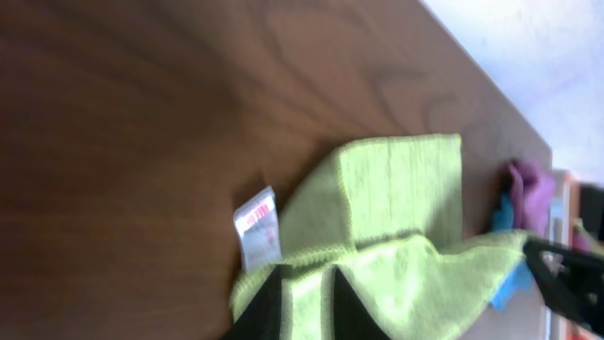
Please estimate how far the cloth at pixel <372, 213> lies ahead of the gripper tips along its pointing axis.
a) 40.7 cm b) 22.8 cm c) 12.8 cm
c
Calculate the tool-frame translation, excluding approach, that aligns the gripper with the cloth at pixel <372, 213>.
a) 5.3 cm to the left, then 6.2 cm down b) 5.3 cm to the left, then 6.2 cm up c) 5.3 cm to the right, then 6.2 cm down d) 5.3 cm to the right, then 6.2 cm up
c
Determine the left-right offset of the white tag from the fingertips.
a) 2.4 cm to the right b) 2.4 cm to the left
b
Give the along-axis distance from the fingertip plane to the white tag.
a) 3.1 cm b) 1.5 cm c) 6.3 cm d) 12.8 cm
c
